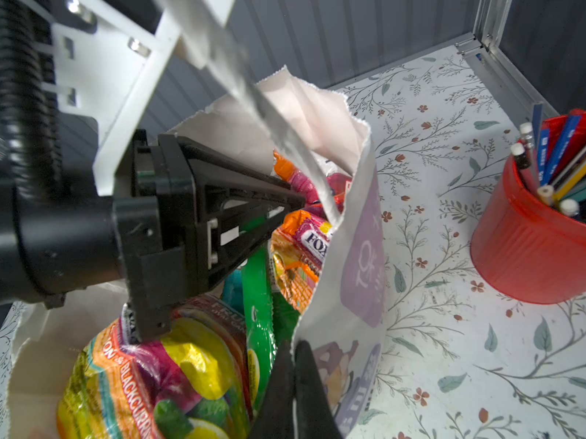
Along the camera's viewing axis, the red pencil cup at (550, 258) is 19.5 cm out.
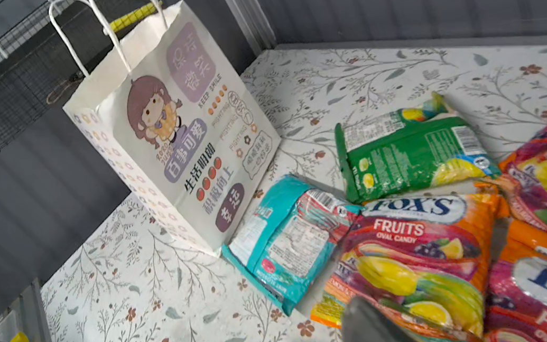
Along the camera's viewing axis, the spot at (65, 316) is 56.2 cm out.
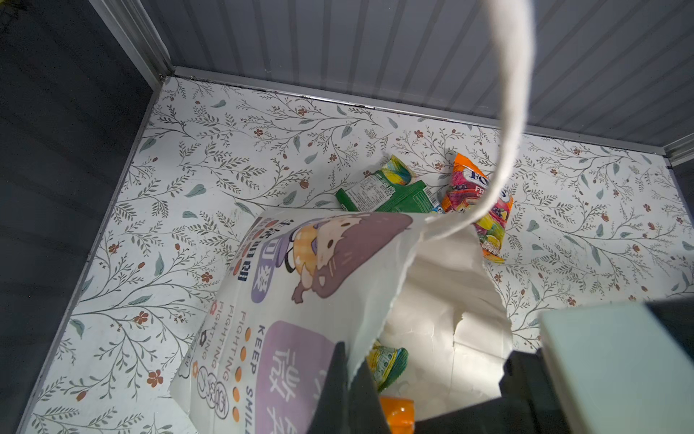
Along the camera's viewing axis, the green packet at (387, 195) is 40.8 cm out.
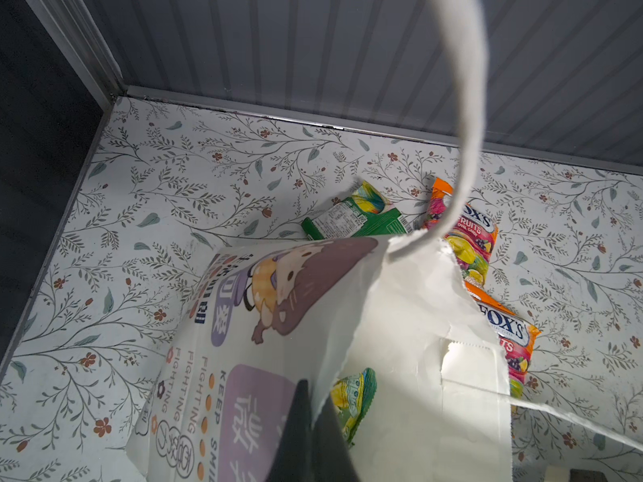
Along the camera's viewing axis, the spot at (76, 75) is 41.5 cm out.
